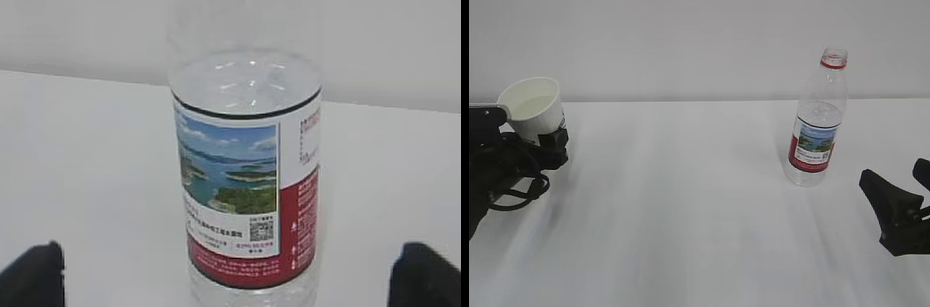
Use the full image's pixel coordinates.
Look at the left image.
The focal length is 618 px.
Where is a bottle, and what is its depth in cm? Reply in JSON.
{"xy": [244, 110], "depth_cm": 23.4}
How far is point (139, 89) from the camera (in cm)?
53.8
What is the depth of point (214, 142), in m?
0.243
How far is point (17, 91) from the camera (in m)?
0.543
